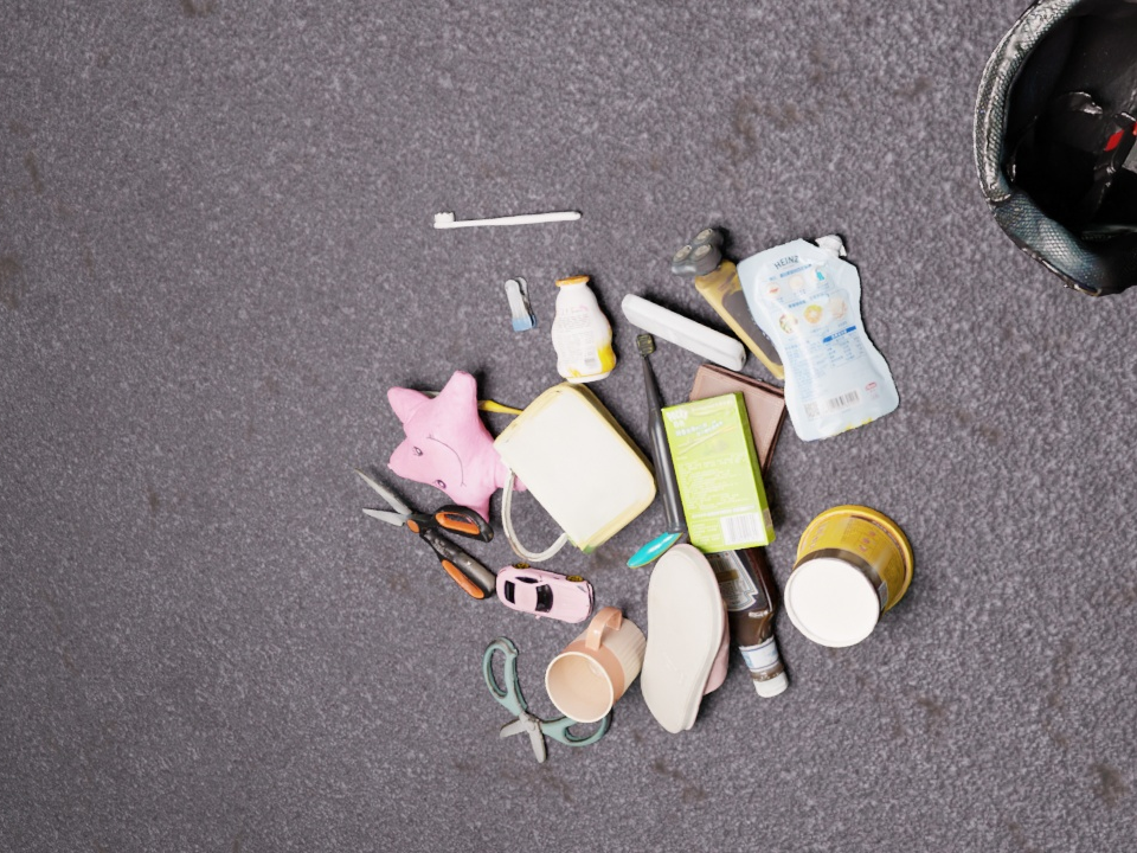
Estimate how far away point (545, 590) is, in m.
1.256
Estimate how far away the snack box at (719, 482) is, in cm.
110.8
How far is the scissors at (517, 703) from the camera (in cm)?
132.8
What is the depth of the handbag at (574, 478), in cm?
118.3
